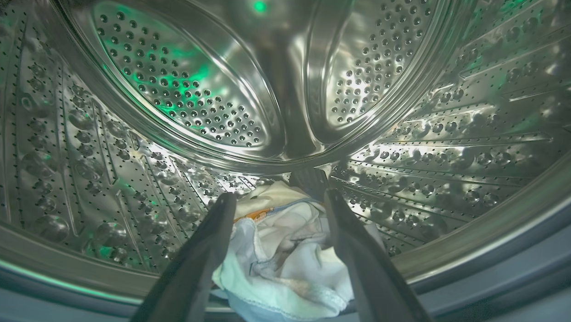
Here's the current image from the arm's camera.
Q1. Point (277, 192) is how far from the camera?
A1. 24.5 cm

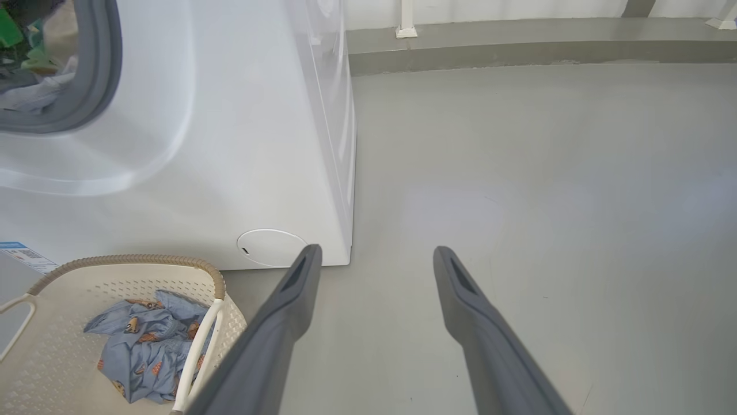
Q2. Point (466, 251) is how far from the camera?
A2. 48.5 cm

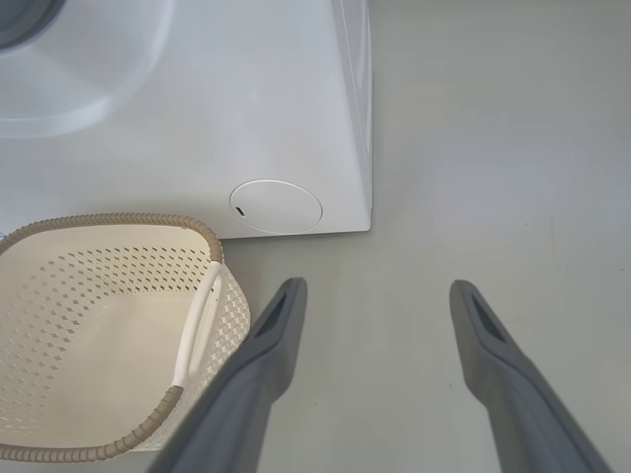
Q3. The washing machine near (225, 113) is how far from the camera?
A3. 32.7 cm

